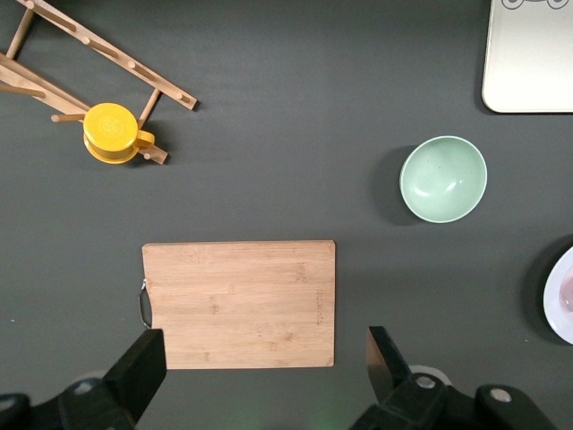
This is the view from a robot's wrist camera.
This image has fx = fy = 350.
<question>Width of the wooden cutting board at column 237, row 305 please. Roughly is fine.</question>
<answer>~0.32 meters.</answer>
